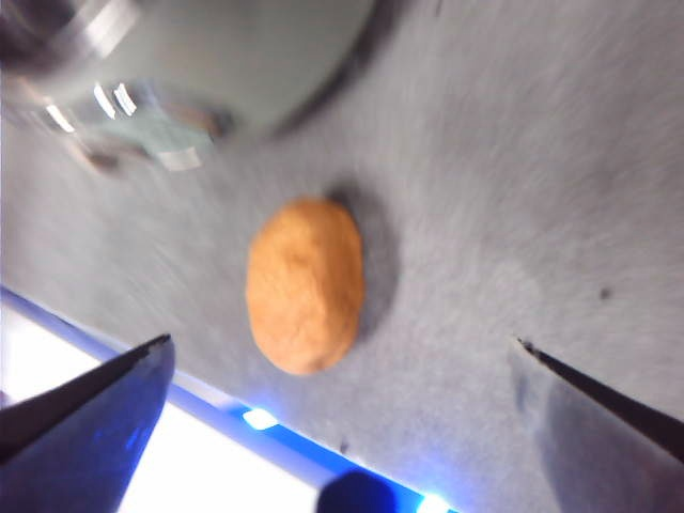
Looking down from my wrist, is the potato near (307, 282) off to my left?
[A] No [B] Yes
[B] Yes

Still short of the potato near (307, 282) after the jaws advance 0.19 m straight ahead?
[A] No [B] Yes
[A] No

